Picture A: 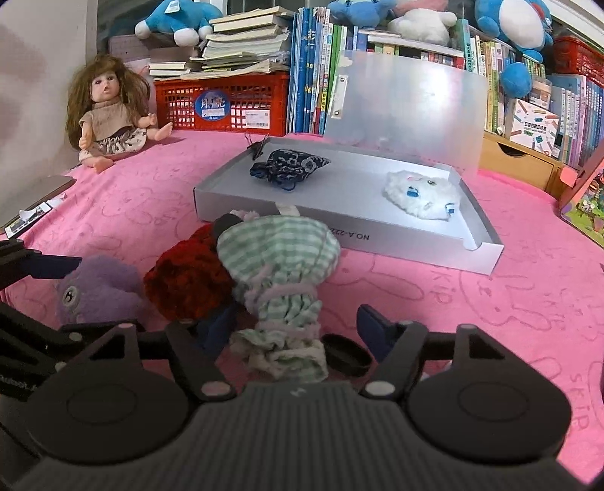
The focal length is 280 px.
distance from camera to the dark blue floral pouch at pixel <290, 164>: 33.9 centimeters
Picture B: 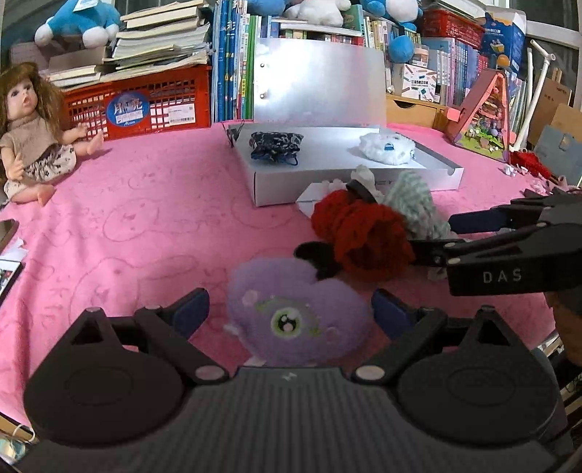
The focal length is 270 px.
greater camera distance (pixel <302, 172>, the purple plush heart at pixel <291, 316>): Pixel <302, 172>
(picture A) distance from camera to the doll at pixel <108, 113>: 42.5 centimeters
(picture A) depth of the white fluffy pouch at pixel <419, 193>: 28.0 centimeters
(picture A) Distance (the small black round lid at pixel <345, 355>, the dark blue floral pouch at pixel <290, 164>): 25.3 centimeters
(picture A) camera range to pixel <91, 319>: 13.3 centimeters
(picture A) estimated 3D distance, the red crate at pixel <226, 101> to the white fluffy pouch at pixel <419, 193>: 50.4 centimeters
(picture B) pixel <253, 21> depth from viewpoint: 47.2 centimeters
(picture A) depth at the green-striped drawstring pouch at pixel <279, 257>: 14.2 centimeters
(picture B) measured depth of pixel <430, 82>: 60.6 centimeters
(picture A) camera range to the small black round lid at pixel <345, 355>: 14.6 centimeters
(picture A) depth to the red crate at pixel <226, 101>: 58.1 centimeters
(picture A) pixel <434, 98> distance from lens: 44.7 centimeters
